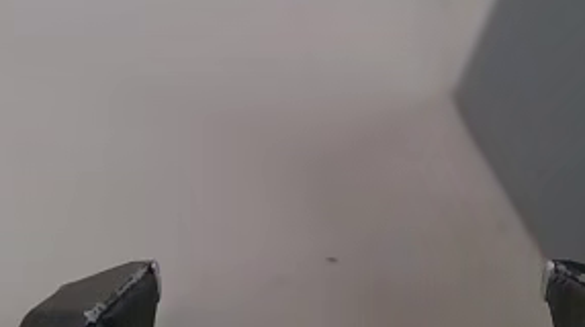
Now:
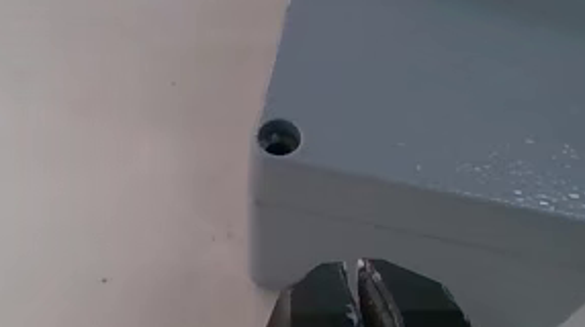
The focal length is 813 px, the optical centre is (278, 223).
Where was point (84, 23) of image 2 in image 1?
out of view
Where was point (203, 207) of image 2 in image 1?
[484, 167]
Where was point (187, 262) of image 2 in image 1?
[459, 243]
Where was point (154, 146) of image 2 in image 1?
[409, 72]
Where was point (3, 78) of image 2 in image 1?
out of view
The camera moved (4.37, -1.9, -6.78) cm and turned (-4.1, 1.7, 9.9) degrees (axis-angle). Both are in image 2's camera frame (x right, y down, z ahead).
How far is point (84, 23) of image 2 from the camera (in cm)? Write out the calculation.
In image 1: out of view, so can't triangulate
Estimated depth ≈ 22.2 cm
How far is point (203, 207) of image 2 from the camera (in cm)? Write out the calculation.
In image 1: (484, 167)
Lens distortion: small
With the camera's turn undone = (484, 167) rotated by (4.1, -1.7, -9.9) degrees = (443, 76)
Shift in x = 443 - 203 = 240 px
Pixels from centre = 443 - 278 = 165 px
Depth = (focal length * move right - pixels from centre * move ahead) / shift = (813 * 4.37 - 165 * (-6.78)) / 240 = (3552.81 - (-1118.7)) / 240 = 4671.51 / 240 = 19.5 cm
